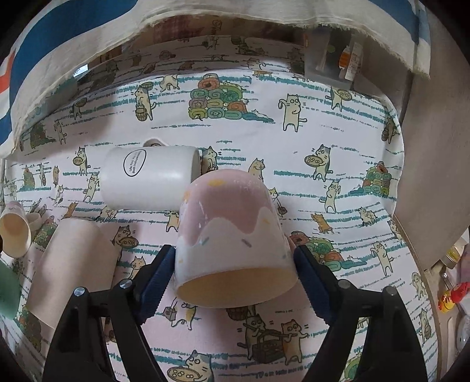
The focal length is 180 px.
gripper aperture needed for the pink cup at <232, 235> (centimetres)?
Somewhere near 6.8 cm.
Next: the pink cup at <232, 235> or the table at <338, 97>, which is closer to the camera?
That would be the pink cup.
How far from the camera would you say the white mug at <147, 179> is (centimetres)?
It's roughly 16.6 cm from the lens.
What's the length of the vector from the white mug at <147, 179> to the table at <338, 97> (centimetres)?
Looks like 25.9 cm.
